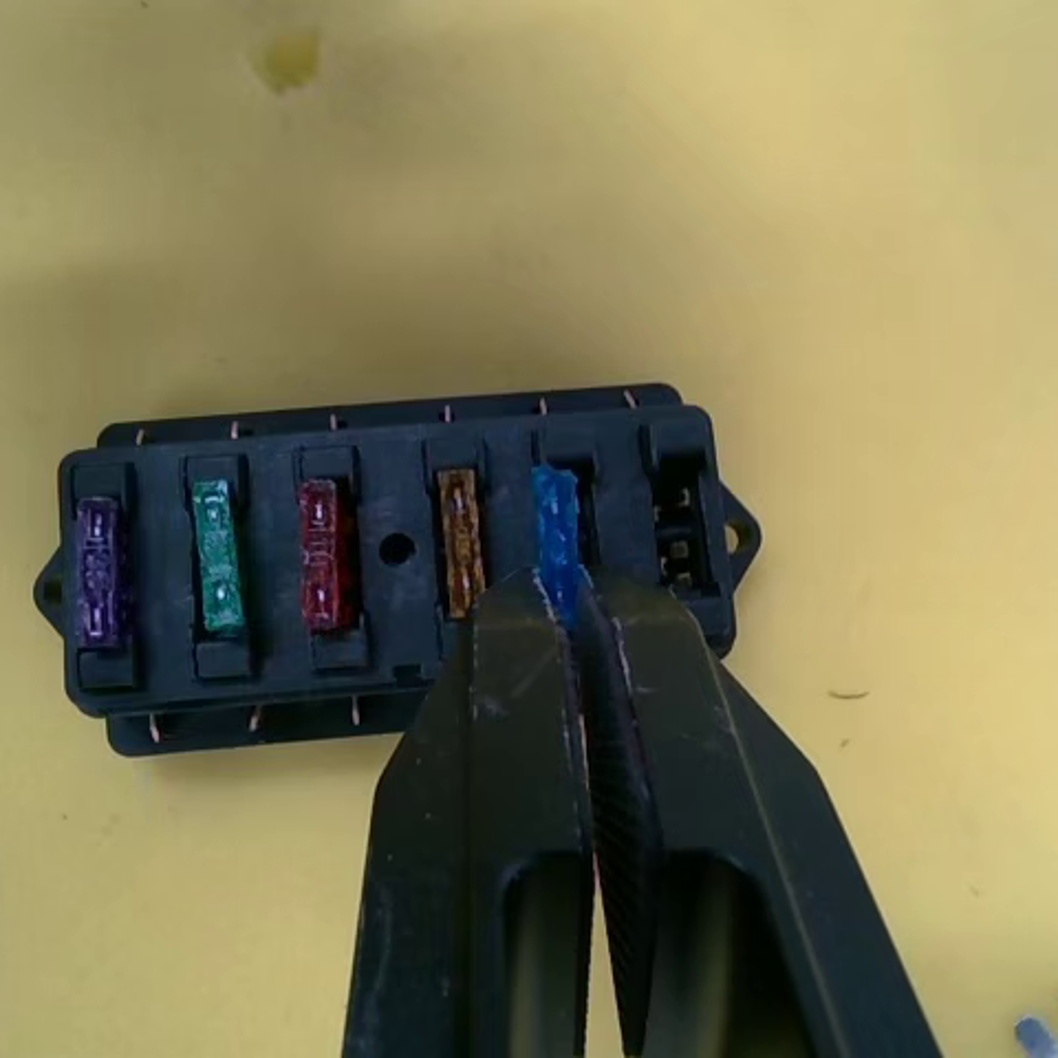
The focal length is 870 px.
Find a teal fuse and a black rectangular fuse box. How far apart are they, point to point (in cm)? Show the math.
Teal fuse: at (223, 605), depth ≈ 11.2 cm
Black rectangular fuse box: at (179, 673), depth ≈ 11.7 cm
Difference in the image plane ≈ 1.2 cm
Depth difference = 11.7 − 11.2 = 0.5 cm
Distance = √(difference in the image plane² + depth difference²) = √(1.2² + 0.5²) = 1.3 cm
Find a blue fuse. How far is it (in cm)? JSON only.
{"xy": [556, 486], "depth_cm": 10.9}
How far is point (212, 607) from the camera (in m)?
0.112
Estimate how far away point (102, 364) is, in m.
0.146
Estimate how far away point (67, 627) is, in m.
0.115
